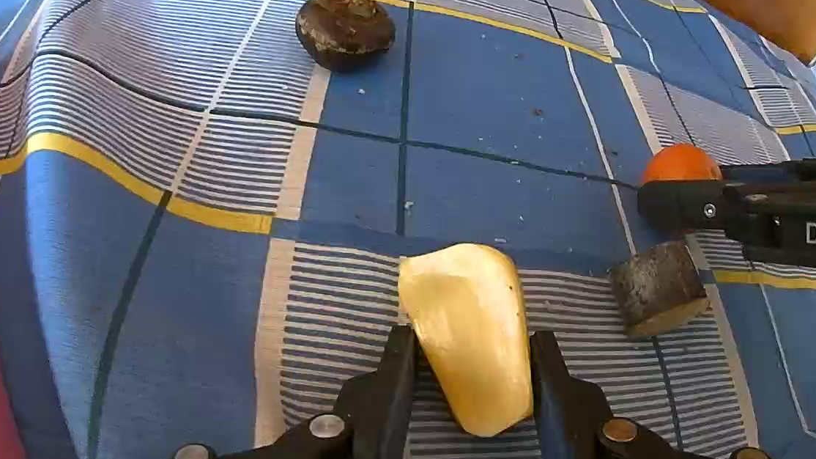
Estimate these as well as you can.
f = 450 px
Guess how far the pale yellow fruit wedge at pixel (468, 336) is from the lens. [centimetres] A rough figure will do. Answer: 10 centimetres.
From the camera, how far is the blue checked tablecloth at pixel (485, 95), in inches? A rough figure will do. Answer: About 8 inches from the camera.
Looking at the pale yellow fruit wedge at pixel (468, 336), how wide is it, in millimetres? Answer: Looks like 26 millimetres.
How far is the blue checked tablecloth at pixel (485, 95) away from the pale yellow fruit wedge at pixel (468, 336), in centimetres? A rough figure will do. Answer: My estimate is 13 centimetres.
